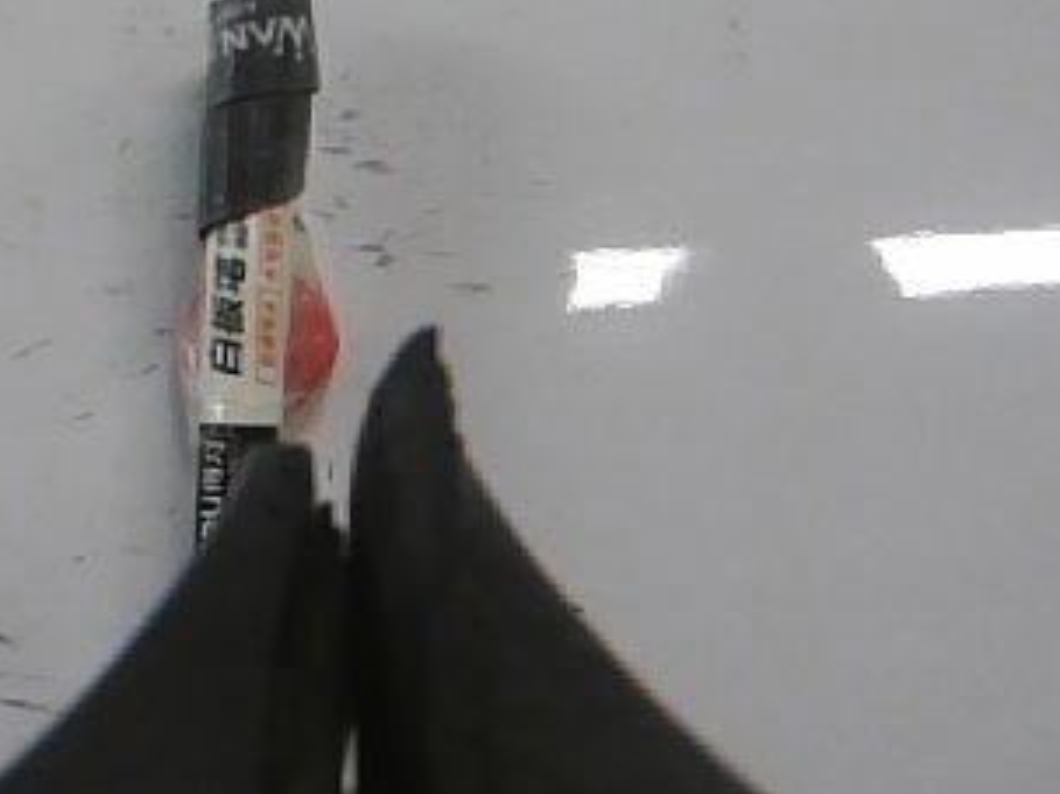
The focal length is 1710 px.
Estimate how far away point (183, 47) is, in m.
0.339
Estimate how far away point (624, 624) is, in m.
0.320
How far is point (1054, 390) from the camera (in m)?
0.320
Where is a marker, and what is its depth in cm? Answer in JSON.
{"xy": [264, 64], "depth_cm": 30.7}
